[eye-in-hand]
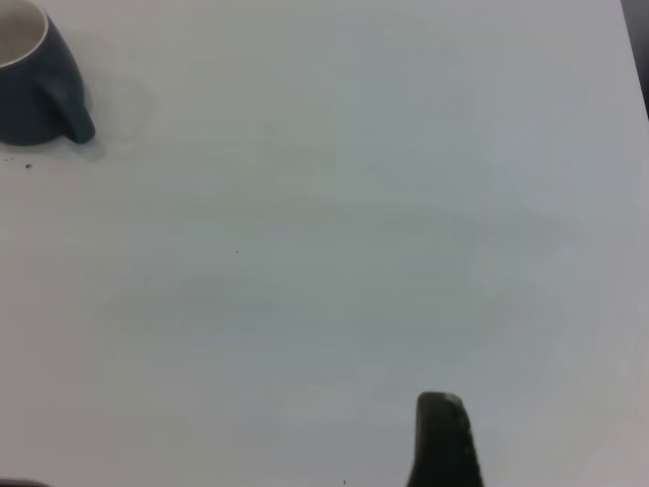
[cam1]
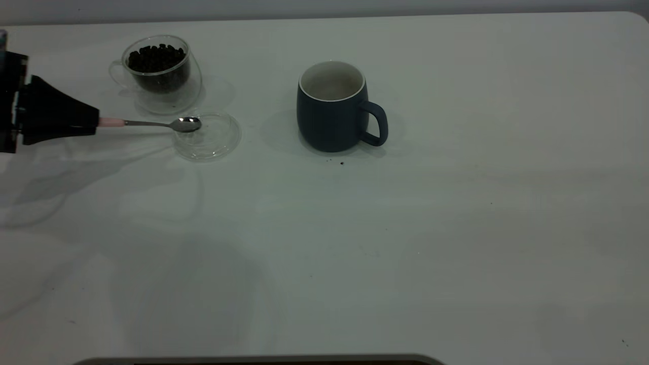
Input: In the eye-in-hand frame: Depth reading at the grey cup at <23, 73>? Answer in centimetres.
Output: 49.5
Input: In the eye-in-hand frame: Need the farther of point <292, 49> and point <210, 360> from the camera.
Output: point <292, 49>
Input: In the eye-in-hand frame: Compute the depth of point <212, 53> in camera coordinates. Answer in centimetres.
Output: 62.1
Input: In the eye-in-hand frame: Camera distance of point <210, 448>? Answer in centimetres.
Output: 45.3
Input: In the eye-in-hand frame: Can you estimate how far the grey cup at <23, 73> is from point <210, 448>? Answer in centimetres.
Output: 29.3
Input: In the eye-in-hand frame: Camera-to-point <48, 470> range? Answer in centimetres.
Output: 44.4
